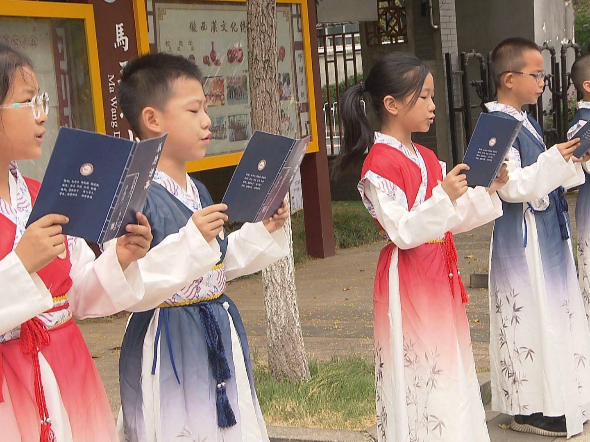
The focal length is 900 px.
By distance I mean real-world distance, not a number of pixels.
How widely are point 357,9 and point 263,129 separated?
782cm

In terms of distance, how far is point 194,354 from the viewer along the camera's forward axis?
2759 mm

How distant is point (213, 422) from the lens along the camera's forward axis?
276 cm

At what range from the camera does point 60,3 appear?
6.76 m

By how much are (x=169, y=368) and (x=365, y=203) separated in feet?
3.83

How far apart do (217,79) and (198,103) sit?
18.2 ft

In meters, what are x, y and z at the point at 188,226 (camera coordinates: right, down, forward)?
(-0.30, 0.02, 2.54)

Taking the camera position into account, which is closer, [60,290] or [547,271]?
[60,290]

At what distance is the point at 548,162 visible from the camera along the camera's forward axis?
154 inches

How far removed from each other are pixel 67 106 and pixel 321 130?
3655mm

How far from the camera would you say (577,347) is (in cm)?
418

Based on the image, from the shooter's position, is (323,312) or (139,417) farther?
(323,312)

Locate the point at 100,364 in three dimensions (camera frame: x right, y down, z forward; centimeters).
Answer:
(-128, 95, 595)

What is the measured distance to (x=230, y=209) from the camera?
269 centimetres

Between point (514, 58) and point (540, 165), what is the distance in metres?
0.61

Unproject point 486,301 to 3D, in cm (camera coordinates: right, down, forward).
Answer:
(154, 65, 723)

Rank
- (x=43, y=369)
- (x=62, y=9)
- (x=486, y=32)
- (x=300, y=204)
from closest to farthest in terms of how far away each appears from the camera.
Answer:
(x=43, y=369)
(x=62, y=9)
(x=300, y=204)
(x=486, y=32)

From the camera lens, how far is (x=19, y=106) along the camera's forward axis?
2307 millimetres

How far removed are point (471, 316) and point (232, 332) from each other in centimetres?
419

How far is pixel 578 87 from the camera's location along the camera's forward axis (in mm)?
5258

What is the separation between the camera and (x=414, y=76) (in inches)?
140

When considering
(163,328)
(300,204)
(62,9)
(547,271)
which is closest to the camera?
(163,328)

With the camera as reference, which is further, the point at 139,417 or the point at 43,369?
the point at 139,417
